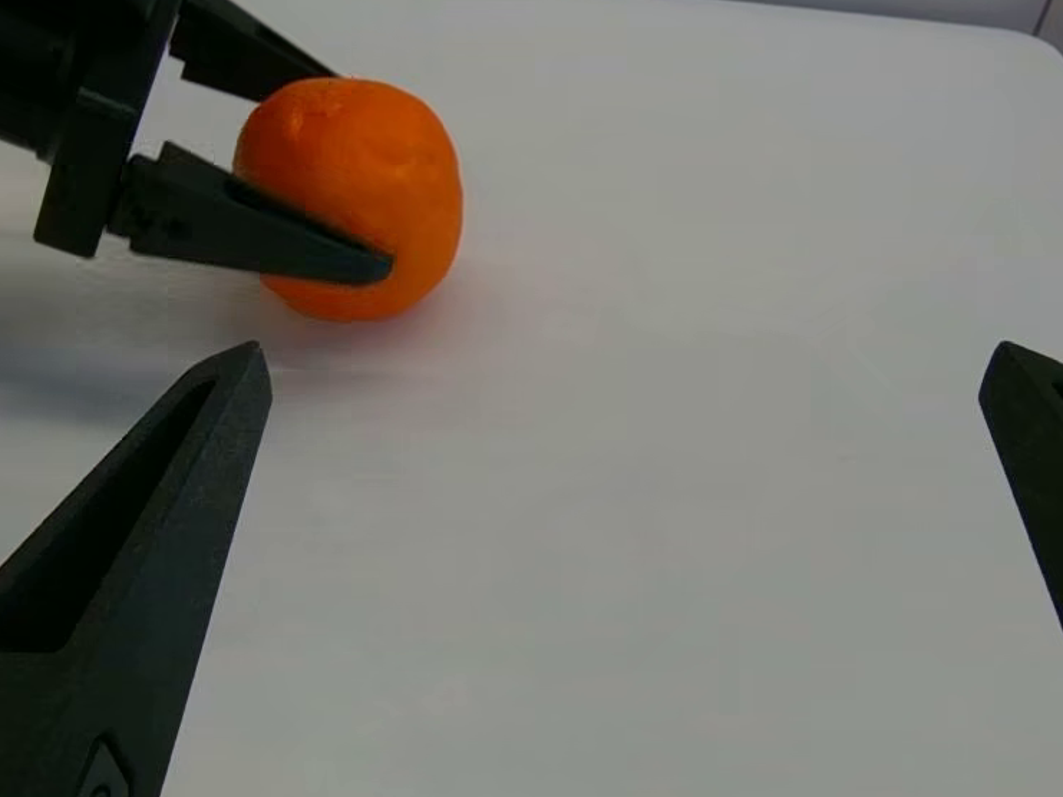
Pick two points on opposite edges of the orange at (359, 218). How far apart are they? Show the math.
Physical size ≈ 8.4 cm
Endpoints: (321, 76), (387, 318)
Apparent size = √((387 − 321)² + (318 − 76)²) = 251 px
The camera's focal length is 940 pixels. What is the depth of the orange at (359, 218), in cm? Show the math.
Distance from the camera = focal length × physical size / apparent size = 940 × 8.4 / 251 = 31.5 cm
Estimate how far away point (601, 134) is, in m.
0.467
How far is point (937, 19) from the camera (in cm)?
59.6
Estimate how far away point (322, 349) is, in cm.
34.9
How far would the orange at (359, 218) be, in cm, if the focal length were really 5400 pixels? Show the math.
Distance from the camera = focal length × physical size / apparent size = 5400 × 8.4 / 251 = 180.7 cm
